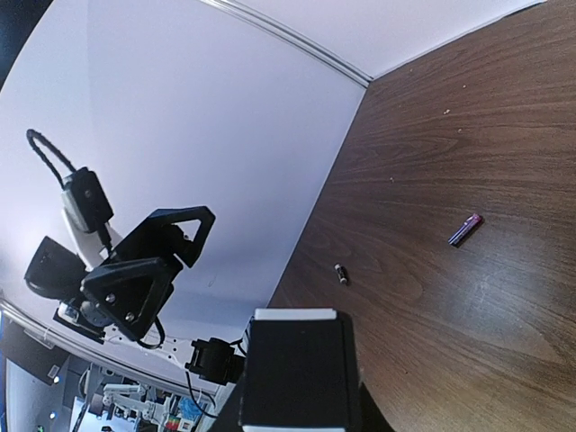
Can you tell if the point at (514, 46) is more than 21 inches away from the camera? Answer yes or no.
No.

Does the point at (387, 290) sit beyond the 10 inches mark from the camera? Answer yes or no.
Yes.

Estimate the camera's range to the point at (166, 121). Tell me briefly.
Looks like 26.6 inches.

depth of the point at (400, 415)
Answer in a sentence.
I'd say 9.9 inches.

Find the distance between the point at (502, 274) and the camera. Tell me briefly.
9.0 inches from the camera.

